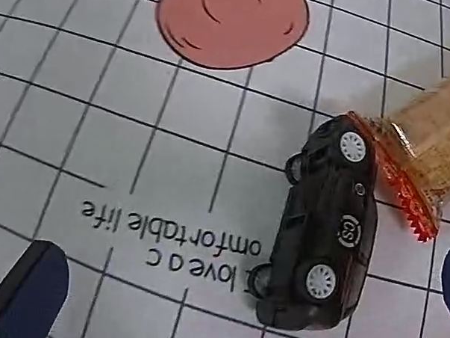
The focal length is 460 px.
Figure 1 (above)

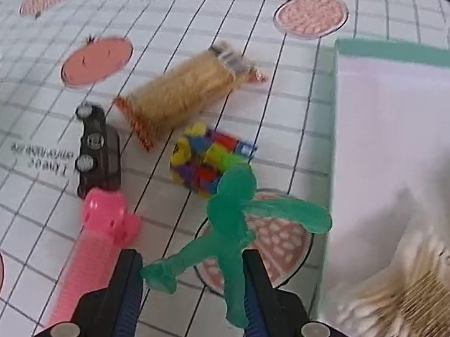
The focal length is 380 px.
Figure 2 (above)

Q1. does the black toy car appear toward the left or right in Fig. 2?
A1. Left.

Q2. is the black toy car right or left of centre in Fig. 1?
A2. Right.

